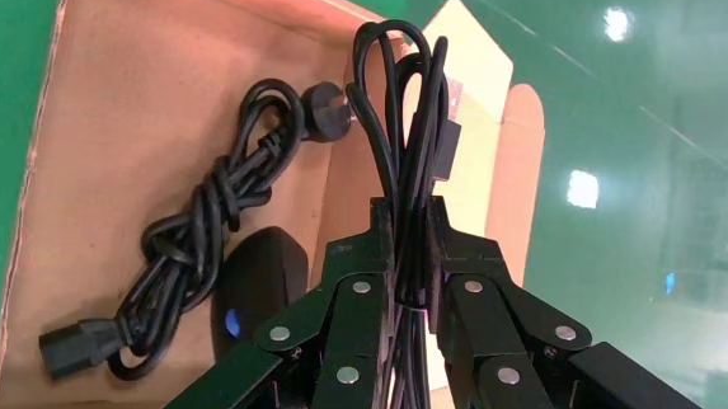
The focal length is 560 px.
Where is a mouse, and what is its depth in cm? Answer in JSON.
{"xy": [262, 283], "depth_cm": 29.5}
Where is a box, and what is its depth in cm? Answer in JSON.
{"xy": [187, 22], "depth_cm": 29.7}
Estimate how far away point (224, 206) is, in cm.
30.4
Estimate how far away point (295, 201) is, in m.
0.348
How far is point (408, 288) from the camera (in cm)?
15.0
